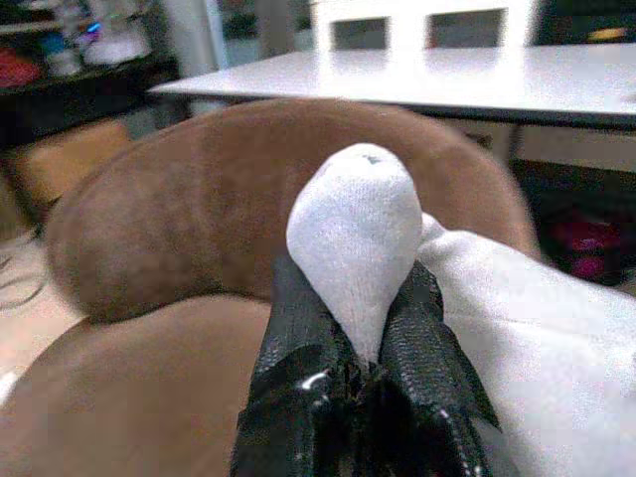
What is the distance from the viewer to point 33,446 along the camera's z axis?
1.831 feet

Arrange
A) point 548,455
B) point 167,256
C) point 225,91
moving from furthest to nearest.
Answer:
point 225,91
point 167,256
point 548,455

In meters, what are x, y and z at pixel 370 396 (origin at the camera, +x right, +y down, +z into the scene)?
(0.008, 0.023, 0.059)

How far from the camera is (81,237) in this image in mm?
725

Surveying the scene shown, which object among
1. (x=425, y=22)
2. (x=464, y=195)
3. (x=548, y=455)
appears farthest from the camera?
(x=425, y=22)

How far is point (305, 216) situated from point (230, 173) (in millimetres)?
707

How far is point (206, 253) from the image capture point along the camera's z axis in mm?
795

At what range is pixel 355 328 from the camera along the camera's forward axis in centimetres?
6.4

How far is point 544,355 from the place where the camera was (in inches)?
3.89

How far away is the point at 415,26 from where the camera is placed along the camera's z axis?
1.226m

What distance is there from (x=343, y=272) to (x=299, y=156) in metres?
0.645

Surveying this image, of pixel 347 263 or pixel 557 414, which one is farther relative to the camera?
pixel 557 414

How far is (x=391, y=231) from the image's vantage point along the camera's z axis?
0.219ft

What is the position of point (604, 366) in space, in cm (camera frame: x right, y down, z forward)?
(6.7, 3.1, 9.5)

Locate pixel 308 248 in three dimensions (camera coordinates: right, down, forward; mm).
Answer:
(-2, 2, 70)

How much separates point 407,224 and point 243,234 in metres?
0.701

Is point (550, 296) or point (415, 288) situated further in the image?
point (550, 296)

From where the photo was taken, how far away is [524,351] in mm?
101

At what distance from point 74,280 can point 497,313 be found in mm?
799

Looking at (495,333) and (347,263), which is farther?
(495,333)

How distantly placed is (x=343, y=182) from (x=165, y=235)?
30.17 inches

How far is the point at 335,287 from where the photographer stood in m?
0.066

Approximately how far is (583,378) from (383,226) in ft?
0.220
